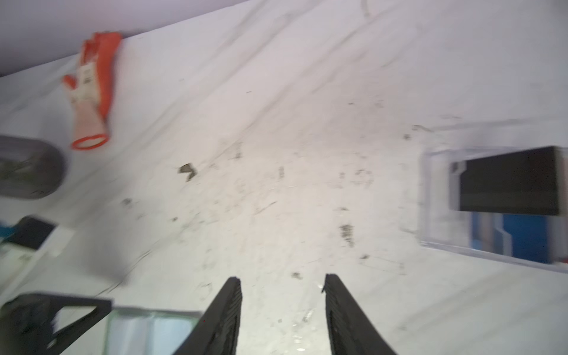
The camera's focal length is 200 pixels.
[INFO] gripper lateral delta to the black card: Right: 0.214 metres.
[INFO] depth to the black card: 0.186 metres.
